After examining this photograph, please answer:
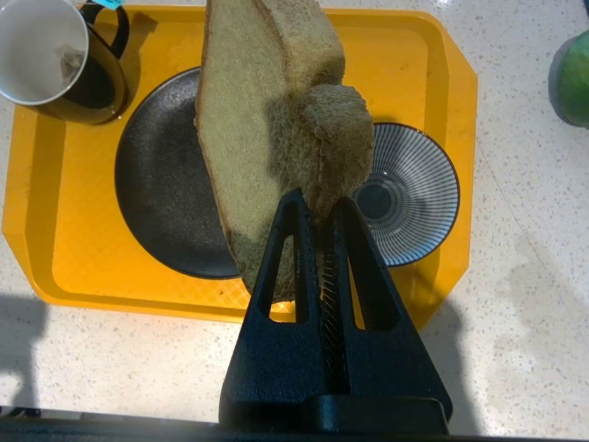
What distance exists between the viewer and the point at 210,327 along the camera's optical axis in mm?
391

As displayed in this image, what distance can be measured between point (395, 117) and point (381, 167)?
0.190 ft

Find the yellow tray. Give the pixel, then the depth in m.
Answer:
(59,247), 0.402 m

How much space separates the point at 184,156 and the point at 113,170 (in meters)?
0.077

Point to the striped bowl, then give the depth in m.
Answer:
(414,190), 0.371 m

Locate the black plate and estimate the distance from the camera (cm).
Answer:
[154, 184], 39.1 cm

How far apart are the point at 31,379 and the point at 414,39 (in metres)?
0.506

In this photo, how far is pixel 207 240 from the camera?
0.385m

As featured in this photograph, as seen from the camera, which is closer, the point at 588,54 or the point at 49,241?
the point at 588,54

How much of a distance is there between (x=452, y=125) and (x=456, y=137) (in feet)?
0.038

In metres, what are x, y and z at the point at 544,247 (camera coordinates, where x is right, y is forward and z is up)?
(0.230, 0.385, -0.025)

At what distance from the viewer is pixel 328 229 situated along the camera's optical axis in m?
0.119

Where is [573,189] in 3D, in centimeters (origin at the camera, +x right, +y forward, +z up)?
(25.7, 38.9, 2.9)

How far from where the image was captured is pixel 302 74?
4.84 inches

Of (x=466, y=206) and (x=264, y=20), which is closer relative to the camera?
(x=264, y=20)

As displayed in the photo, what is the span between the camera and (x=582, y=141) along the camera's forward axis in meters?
0.392

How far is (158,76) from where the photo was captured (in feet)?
1.344

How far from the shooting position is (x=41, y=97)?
346mm

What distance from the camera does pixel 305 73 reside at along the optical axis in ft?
0.403

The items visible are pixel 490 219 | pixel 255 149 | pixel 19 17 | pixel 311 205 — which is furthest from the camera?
pixel 490 219
